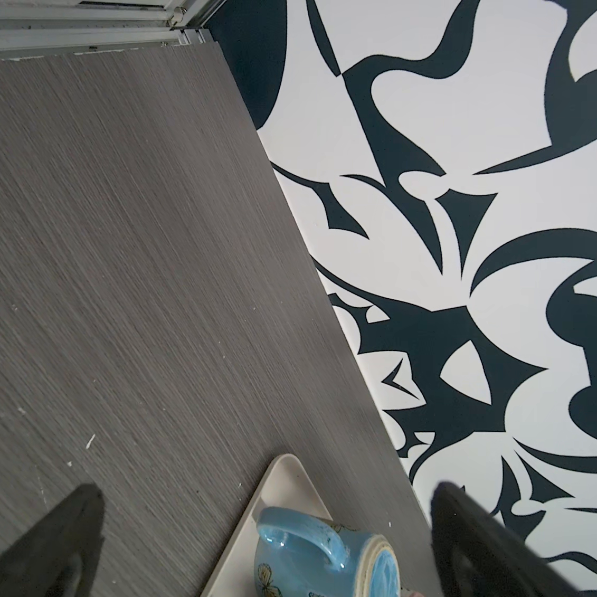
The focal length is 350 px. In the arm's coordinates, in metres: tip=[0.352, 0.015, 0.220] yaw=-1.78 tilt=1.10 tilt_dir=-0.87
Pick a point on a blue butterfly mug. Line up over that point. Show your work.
Blue butterfly mug: pixel (313, 570)
Where the gripper would land: (8, 463)
Offset right in the image: about 0.224 m
Offset up in the image: about -0.091 m
Image right, in the arm's axes = (cos(yaw), sin(yaw)) = (cos(-1.78), sin(-1.78)) = (-0.208, -0.978)
Image up, in the arm's axes = (-sin(yaw), cos(yaw)) = (0.978, -0.208)
Move = offset right * image right + offset up * image up = 0.224 * (-0.208, -0.978) + (-0.091) * (0.978, -0.208) = (-0.136, -0.200) m
Target = tip + move = (0.352, 0.015) + (-0.136, -0.200) = (0.216, -0.185) m
Length of the move = sqrt((-0.136)^2 + (-0.200)^2) = 0.242 m
Already lined up (within 0.02 m)? 0.242 >= 0.02, so no
